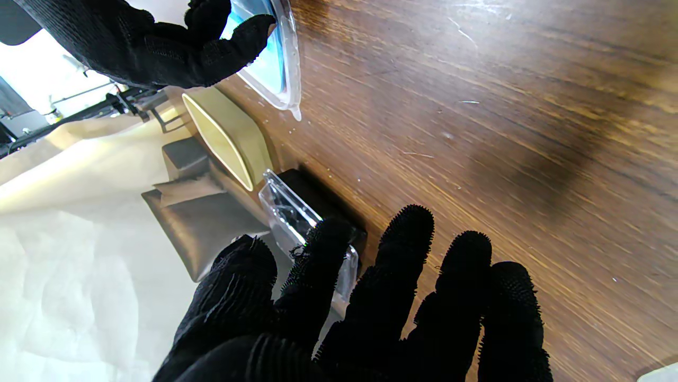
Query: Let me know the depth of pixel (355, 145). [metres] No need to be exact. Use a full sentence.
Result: The distance from the camera to pixel (355, 145) is 0.23 metres.
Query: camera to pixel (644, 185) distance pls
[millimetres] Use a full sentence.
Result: Pixel (644, 185) lies at roughly 97 millimetres from the camera.
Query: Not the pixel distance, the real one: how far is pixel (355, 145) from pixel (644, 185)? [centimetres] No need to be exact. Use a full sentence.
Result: As the crow flies, pixel (355, 145) to pixel (644, 185) is 16 centimetres.
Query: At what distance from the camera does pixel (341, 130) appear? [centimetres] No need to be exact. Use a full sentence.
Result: Pixel (341, 130) sits 23 centimetres from the camera.
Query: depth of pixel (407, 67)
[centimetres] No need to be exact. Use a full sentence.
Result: Along the camera's viewing axis, pixel (407, 67) is 15 centimetres out.
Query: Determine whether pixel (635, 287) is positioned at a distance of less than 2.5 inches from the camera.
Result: No.
